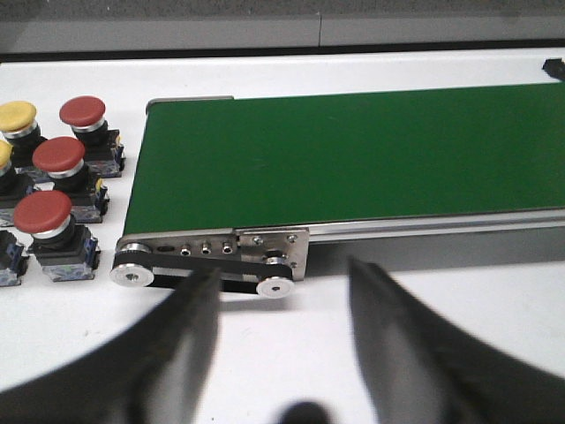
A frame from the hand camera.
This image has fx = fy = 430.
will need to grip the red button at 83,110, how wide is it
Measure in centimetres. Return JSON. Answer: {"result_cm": 3.6}
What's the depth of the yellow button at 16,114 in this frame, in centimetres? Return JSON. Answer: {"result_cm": 37.4}
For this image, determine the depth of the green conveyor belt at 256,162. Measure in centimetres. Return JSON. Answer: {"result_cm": 34.4}
